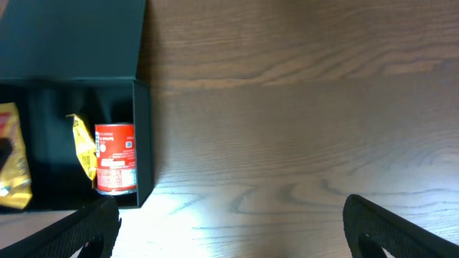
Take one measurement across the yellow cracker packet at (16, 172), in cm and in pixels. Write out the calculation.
Real size ≈ 11.9 cm
Edge pixels: (16, 107), (16, 208)
Size in pixels = 208 − 107 = 101 px
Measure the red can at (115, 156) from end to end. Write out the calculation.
Real size ≈ 10.0 cm
Edge pixels: (115, 124), (116, 194)
Size in pixels = √((116 − 115)² + (194 − 124)²) = 70 px
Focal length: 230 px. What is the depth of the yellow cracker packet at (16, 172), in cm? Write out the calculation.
Distance from the camera = focal length × real size / size in pixels = 230 × 11.9 / 101 = 27.1 cm
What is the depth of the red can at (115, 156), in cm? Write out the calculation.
Distance from the camera = focal length × real size / size in pixels = 230 × 10.0 / 70 = 32.9 cm
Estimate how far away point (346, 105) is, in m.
0.422
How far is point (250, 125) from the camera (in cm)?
41.1
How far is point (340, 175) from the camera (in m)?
0.430
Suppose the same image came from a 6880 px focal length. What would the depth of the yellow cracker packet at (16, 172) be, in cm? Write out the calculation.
Distance from the camera = focal length × real size / size in pixels = 6880 × 11.9 / 101 = 810.6 cm
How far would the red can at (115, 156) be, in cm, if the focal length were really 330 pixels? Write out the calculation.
Distance from the camera = focal length × real size / size in pixels = 330 × 10.0 / 70 = 47.1 cm
